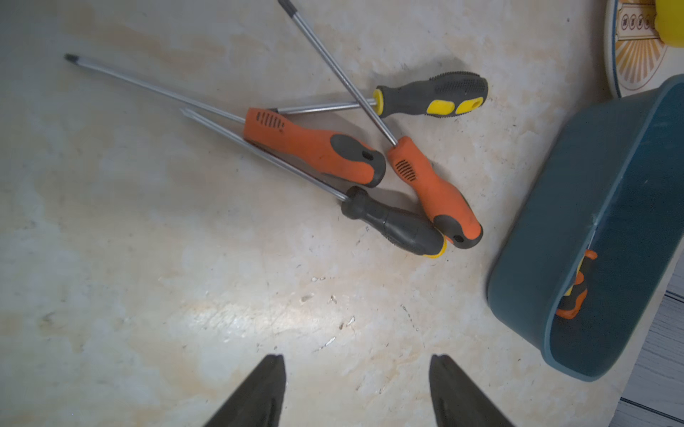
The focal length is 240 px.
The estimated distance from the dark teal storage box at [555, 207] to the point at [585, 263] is 13 centimetres.
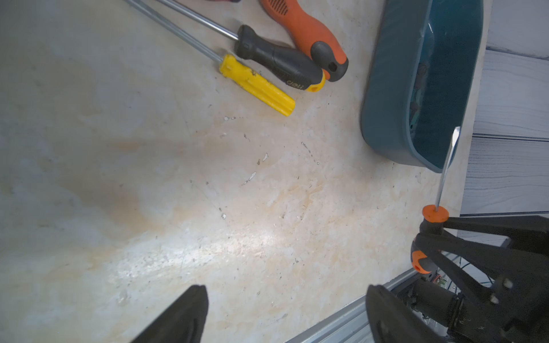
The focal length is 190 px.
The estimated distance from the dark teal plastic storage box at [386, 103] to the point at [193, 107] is 20 centimetres.
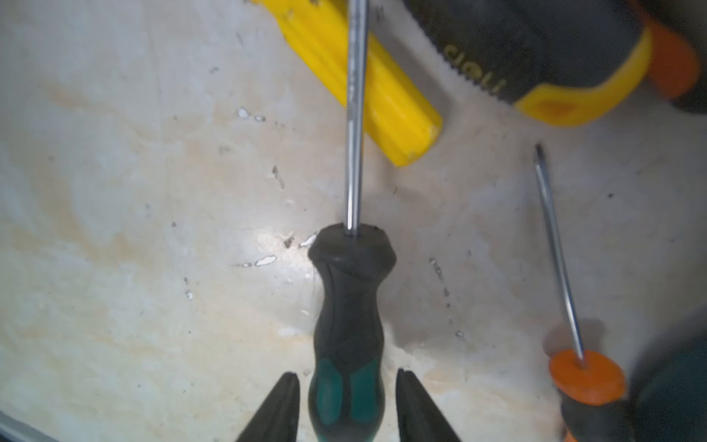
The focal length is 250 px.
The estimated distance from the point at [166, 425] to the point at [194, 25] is 19 centimetres.
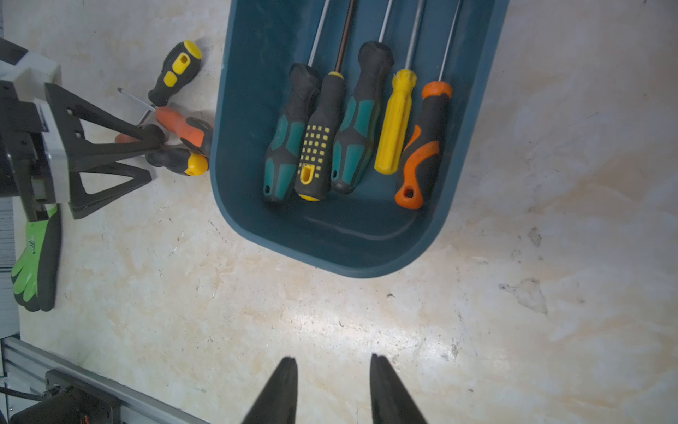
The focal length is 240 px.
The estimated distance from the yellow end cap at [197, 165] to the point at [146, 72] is 16 centimetres.
